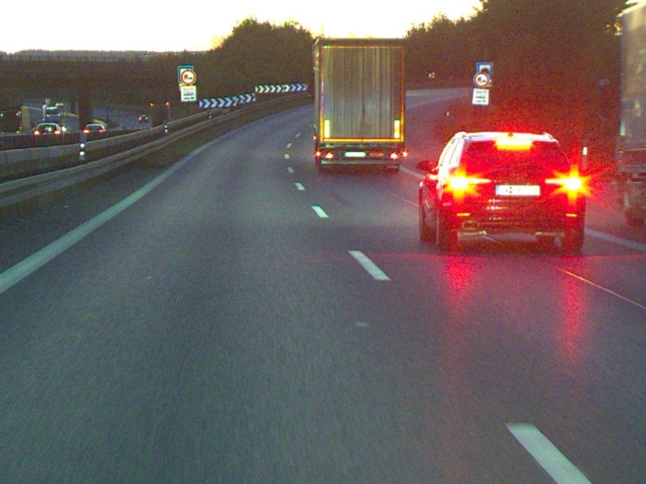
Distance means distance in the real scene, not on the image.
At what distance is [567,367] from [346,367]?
4.56ft

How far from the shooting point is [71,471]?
11.5 metres

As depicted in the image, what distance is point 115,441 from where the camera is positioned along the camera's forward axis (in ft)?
41.7

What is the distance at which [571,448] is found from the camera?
12408 millimetres

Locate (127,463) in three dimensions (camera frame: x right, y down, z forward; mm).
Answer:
(-877, 987, 11778)

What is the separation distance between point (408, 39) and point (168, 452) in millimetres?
63804

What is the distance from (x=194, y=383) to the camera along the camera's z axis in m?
15.3

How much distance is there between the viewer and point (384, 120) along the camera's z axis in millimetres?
75866

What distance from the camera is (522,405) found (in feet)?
46.9

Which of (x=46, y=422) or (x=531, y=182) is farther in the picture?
(x=531, y=182)

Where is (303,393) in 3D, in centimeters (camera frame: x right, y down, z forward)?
(-11, 85, 1476)

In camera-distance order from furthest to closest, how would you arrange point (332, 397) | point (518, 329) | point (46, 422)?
1. point (518, 329)
2. point (332, 397)
3. point (46, 422)

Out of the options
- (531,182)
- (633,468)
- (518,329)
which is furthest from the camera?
(531,182)

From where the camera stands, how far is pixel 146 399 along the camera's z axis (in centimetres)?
1435

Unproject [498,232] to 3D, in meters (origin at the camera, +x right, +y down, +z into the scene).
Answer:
(2.03, -0.10, 30.25)

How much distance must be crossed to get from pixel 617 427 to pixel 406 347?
461 centimetres

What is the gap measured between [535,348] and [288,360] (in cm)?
195

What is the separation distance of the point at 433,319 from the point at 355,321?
72cm

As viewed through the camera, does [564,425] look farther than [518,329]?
No

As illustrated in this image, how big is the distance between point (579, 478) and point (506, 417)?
2.33 metres

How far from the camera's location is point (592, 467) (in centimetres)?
1174

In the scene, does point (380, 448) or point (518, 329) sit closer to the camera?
point (380, 448)

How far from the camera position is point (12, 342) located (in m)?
17.7
